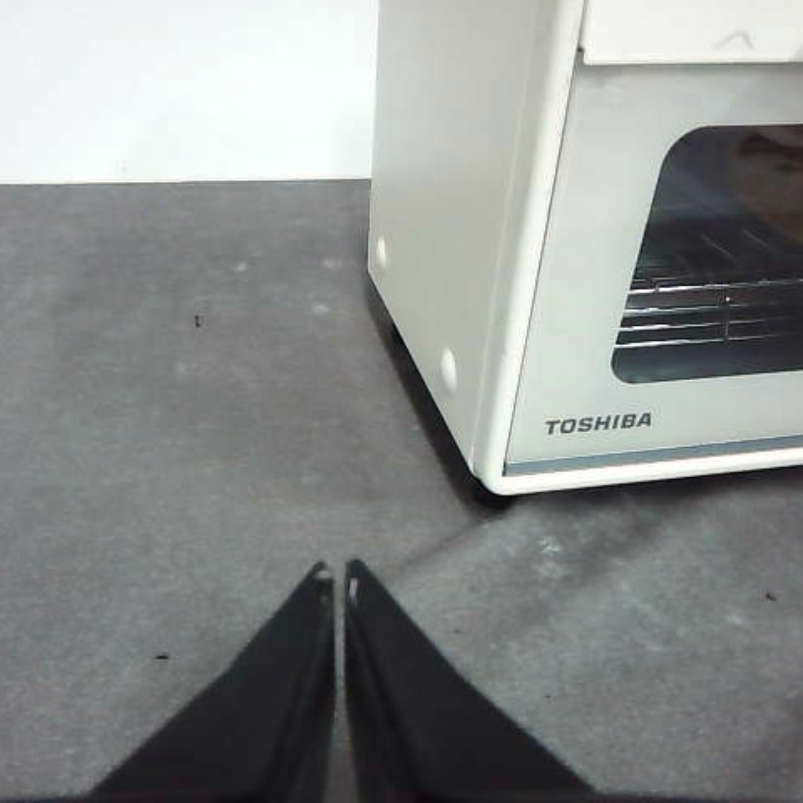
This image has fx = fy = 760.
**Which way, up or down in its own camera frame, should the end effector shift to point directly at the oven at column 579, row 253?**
up

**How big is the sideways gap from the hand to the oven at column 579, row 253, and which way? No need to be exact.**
0.07 meters right

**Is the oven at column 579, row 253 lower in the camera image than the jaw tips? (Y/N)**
N

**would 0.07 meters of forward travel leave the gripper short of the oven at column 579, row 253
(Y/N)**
Y

